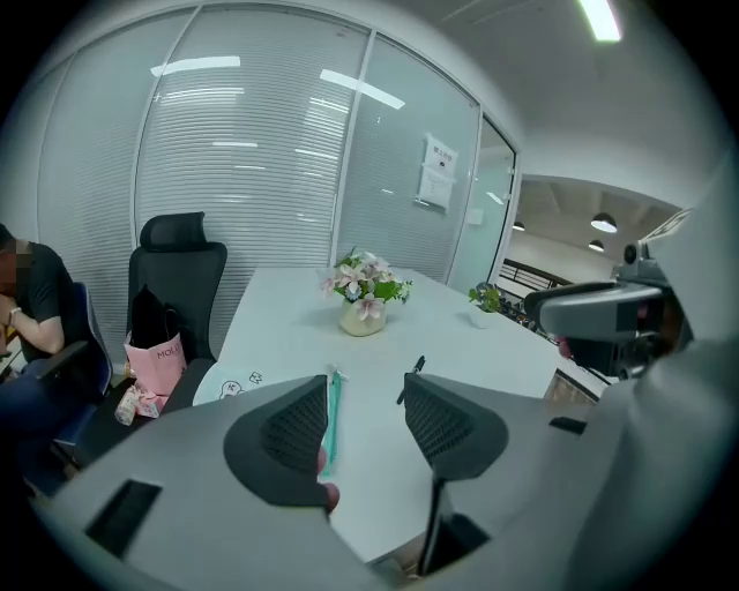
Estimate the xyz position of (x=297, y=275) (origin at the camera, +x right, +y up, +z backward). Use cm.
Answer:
(-33.1, 7.7, -77.4)

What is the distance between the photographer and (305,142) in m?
0.682

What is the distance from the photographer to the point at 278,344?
343 millimetres

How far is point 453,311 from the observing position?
646mm

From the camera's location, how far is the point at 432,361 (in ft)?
1.192

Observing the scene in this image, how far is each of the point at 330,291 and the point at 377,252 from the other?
783 millimetres

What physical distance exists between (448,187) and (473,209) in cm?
52.5

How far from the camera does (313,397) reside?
0.287 ft

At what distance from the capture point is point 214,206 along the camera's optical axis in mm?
605

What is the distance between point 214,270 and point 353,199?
776mm

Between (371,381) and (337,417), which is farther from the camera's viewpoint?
(371,381)

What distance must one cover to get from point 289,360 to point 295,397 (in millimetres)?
273

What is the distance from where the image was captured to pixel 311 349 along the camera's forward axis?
350mm

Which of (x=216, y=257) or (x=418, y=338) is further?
(x=216, y=257)

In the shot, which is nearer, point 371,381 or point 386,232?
point 371,381

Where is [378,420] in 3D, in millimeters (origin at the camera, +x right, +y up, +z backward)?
(14, -191, -223)

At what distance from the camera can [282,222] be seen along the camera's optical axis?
2.593 ft

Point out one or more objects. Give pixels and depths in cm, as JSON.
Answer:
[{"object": "pen", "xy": [420, 361], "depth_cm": 35.3}]
